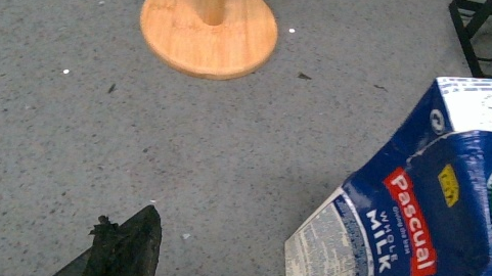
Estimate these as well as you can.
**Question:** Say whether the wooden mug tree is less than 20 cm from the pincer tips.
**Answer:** nope

